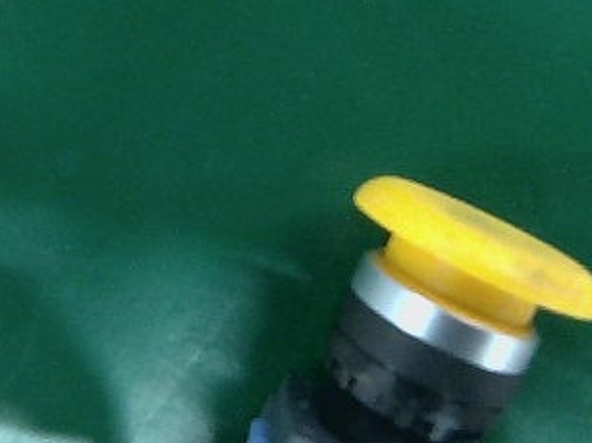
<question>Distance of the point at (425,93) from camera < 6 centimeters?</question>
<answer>No.</answer>
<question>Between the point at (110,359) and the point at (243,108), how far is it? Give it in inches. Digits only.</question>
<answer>1.9</answer>
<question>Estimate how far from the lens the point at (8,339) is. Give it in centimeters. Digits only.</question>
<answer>15.0</answer>
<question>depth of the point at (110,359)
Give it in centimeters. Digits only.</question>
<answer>15.1</answer>
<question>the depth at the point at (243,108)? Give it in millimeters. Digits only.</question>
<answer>147</answer>
